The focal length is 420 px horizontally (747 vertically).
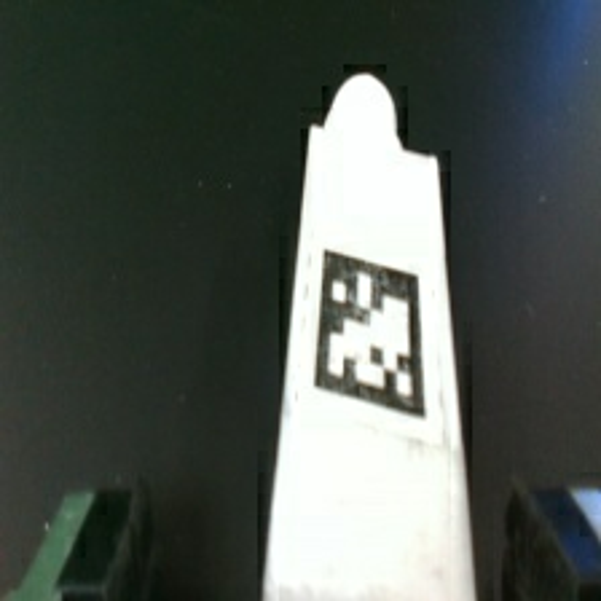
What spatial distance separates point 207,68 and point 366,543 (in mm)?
128

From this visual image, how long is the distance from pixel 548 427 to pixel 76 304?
126mm

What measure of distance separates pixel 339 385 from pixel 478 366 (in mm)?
61

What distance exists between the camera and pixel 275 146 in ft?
0.482

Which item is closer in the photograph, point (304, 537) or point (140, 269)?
point (304, 537)

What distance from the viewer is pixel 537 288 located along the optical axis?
0.438 ft

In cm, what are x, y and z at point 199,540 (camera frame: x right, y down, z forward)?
(-2.3, 3.0, 9.2)

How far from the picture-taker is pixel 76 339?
108 mm

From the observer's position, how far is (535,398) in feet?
0.382

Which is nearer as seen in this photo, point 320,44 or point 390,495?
point 390,495

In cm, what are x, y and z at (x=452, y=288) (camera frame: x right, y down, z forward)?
(4.5, -0.1, 12.9)

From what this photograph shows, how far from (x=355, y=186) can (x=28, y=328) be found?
0.277ft

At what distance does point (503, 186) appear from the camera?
0.152 m

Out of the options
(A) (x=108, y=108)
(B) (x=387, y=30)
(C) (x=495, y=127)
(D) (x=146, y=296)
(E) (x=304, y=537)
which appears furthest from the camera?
(B) (x=387, y=30)

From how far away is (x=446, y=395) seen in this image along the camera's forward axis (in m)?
0.076

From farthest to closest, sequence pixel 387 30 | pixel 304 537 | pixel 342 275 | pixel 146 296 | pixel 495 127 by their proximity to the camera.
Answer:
pixel 387 30 → pixel 495 127 → pixel 146 296 → pixel 342 275 → pixel 304 537

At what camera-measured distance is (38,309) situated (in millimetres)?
110

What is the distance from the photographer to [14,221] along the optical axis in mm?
121

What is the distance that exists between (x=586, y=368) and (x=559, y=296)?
0.052ft

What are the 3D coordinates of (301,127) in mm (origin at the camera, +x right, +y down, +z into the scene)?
(-1, -34, 153)

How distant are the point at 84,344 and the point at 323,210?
6.4cm

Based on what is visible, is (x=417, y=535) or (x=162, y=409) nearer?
(x=417, y=535)

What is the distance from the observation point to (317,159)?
0.099 metres
